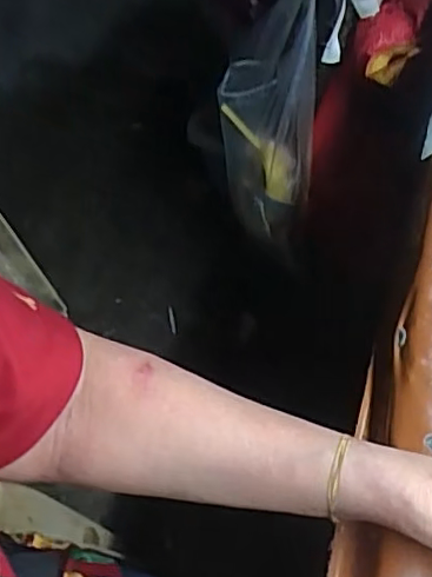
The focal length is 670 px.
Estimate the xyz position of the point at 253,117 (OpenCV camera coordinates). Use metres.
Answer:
(0.045, -0.194, 0.770)

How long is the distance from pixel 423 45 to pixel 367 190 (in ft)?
0.779

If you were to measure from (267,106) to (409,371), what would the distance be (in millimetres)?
446

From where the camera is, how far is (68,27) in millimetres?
1563

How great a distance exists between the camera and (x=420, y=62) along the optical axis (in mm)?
634

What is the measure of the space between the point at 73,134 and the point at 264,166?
2.171 ft

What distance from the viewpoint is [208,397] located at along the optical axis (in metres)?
0.356

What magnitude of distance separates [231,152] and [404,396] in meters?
0.508

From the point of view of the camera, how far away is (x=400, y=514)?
0.316 metres

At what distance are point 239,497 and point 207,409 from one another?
1.92 inches

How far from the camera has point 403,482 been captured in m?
0.318

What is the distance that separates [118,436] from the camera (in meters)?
0.348

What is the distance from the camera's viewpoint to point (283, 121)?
0.770 metres

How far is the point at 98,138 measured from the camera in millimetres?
1363

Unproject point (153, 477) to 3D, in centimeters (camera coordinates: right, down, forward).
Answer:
(-3.1, 9.7, 35.0)

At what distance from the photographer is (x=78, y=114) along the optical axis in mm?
1382

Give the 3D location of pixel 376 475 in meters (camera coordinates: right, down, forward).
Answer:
(0.079, 0.092, 0.320)

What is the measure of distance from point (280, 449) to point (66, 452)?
10.9 cm
